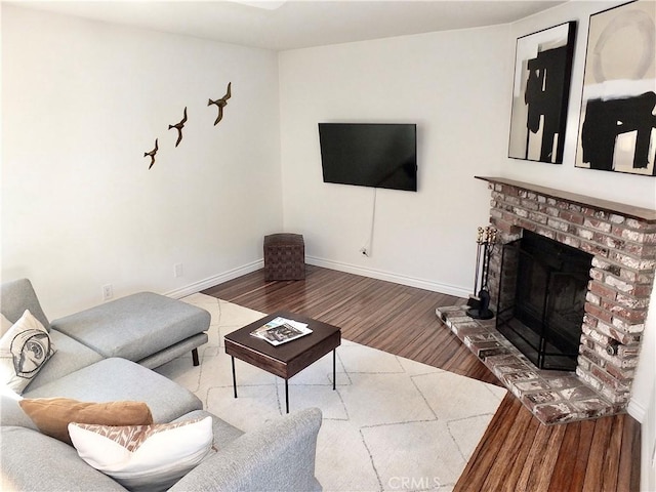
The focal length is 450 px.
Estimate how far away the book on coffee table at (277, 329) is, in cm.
280.9
